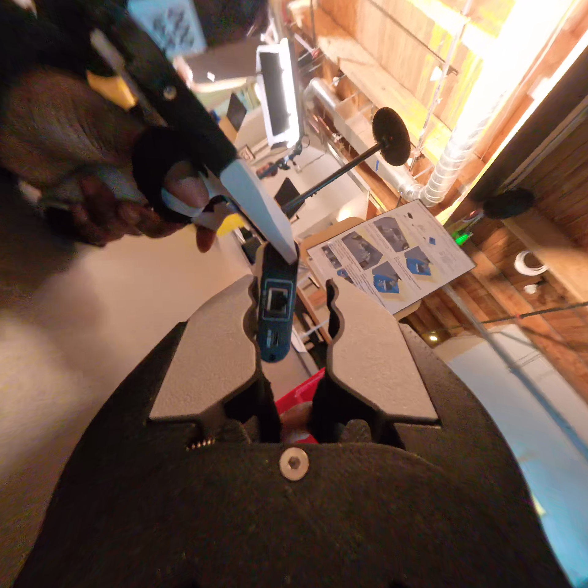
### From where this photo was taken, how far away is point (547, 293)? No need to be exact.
The camera is 3.3 meters from point (547, 293).

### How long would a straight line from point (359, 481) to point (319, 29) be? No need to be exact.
That's roughly 5.8 meters.

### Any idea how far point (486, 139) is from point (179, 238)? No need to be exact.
That's roughly 3.7 meters.

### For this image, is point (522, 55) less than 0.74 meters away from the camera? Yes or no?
No.

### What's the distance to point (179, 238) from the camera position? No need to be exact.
It's roughly 0.3 meters from the lens.

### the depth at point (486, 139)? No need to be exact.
2.7 meters or so.

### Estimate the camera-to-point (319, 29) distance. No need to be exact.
Its depth is about 3.9 meters.

